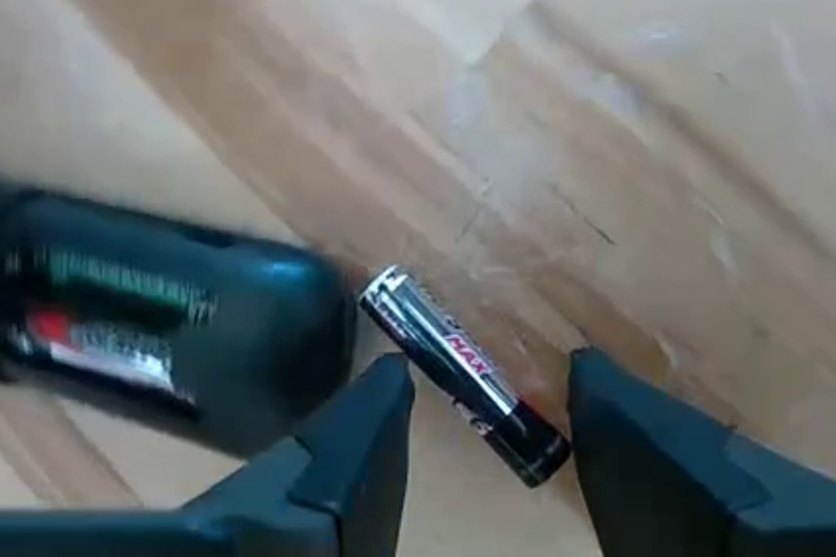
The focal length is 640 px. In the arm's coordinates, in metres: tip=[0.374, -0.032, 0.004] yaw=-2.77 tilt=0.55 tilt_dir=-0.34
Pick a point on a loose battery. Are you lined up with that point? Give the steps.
Loose battery: pixel (465, 374)
Going straight down, the gripper lands at: (494, 385)
Offset right in the image ≈ 0.002 m
Offset up in the image ≈ 0.005 m
Image right, in the arm's axes = (cos(yaw), sin(yaw)) = (cos(-2.77), sin(-2.77)) = (-0.932, -0.363)
Image up, in the arm's axes = (-sin(yaw), cos(yaw)) = (0.363, -0.932)
Move = offset right × image right + offset up × image up = 0.002 × (-0.932, -0.363) + 0.005 × (0.363, -0.932) = (0.000, -0.005) m
New position = tip + move = (0.374, -0.032) + (0.000, -0.005) = (0.374, -0.037) m
Length of the move = √(0.000² + (-0.005)²) = 0.005 m
Lined up (within 0.02 m)? 0.005 < 0.02, so yes
